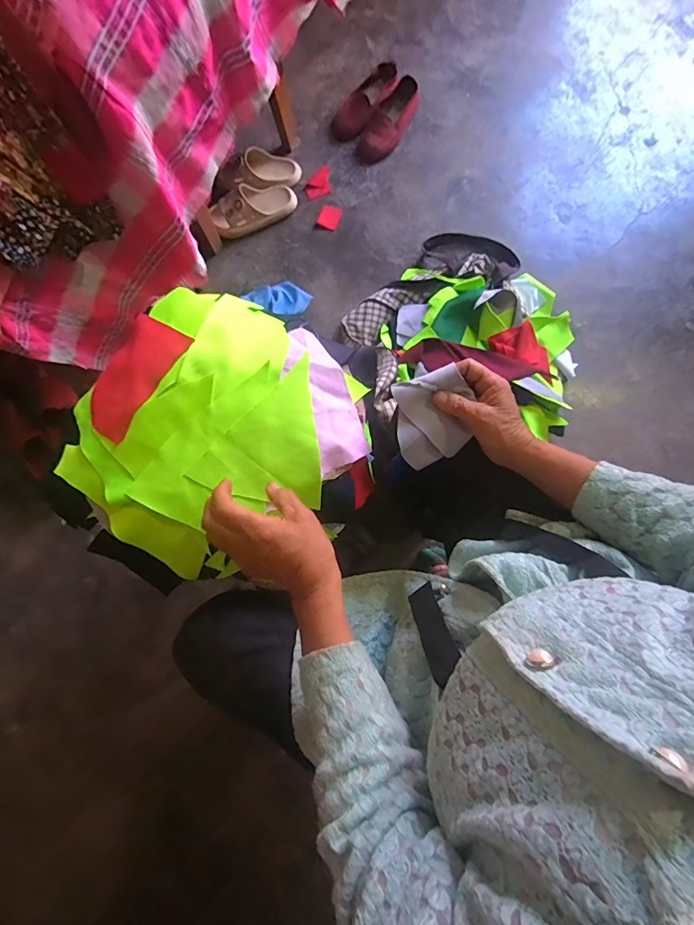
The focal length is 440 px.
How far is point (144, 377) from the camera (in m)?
0.50
